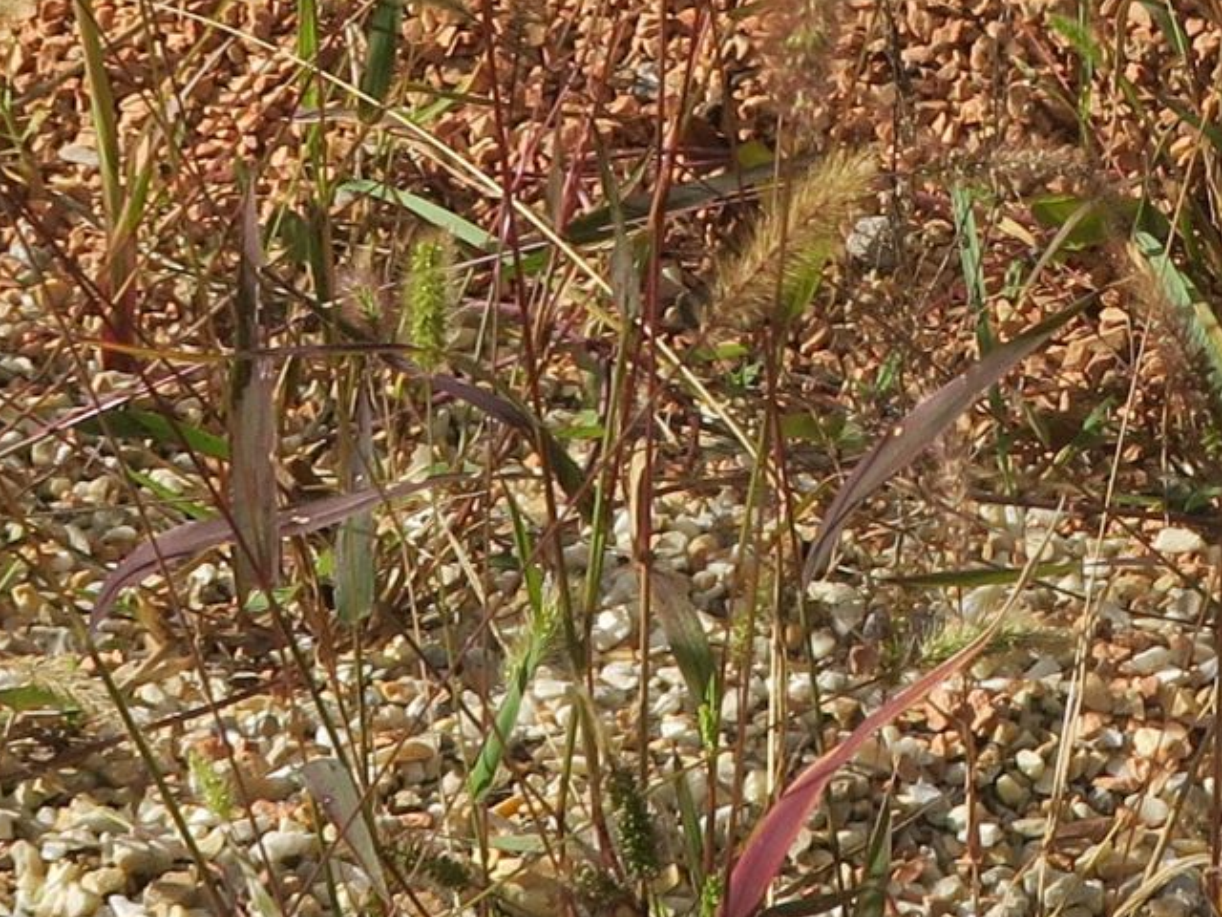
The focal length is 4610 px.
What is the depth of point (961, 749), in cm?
126.3
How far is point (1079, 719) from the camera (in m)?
1.265
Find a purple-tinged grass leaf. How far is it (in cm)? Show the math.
Location: (222, 533)
Opposite edges: (88, 604), (432, 480)
Size in the image = √((432 - 88)² + (604 - 480)²) = 366 px
True size ≈ 7.9 cm
Depth = focal length × true size / size in the image = 4610 × 7.9 / 366 = 99.5 cm
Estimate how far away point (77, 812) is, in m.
1.240
